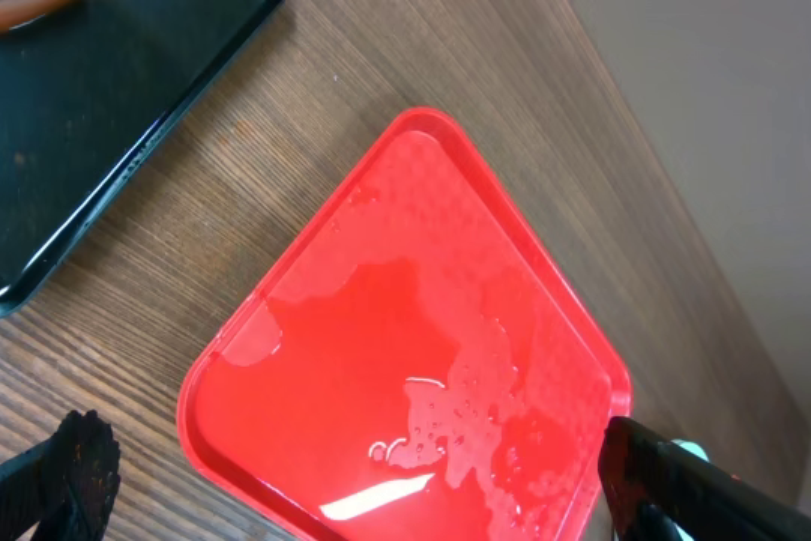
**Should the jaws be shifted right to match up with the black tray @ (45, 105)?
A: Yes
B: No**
B

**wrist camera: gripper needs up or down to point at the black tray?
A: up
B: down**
A

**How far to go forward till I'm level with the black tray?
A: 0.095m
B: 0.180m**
B

